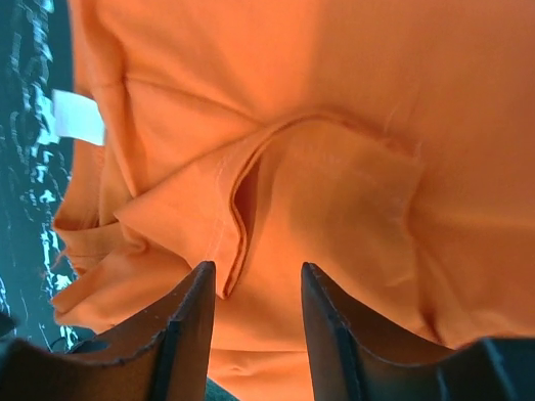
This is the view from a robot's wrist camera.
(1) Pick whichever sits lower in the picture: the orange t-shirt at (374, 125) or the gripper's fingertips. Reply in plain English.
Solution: In the picture, the gripper's fingertips appear lower than the orange t-shirt at (374, 125).
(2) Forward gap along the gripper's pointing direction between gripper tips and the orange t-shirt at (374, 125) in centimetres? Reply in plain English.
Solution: Around 3.4 centimetres to go.
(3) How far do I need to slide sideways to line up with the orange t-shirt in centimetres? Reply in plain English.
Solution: Probably 4.2 centimetres right.
